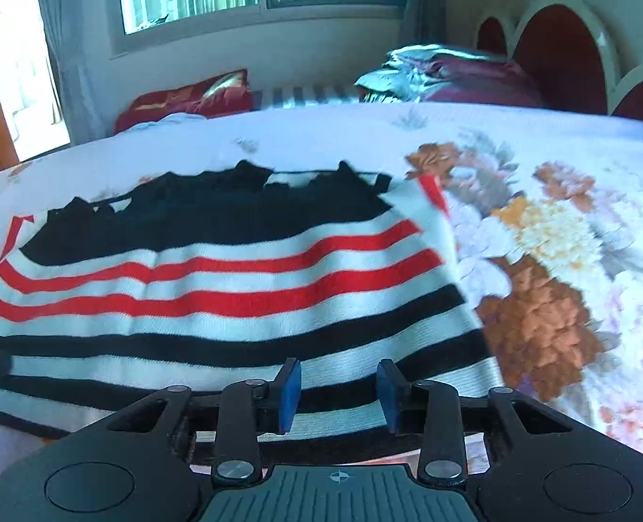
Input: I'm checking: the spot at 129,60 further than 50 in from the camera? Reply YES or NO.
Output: YES
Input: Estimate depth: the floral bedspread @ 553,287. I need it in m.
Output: around 0.238 m
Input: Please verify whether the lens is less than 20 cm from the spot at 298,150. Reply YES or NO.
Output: NO
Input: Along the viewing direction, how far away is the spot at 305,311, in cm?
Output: around 21.3 cm
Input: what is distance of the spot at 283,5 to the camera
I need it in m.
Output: around 1.512 m
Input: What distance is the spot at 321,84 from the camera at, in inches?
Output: around 68.2 in
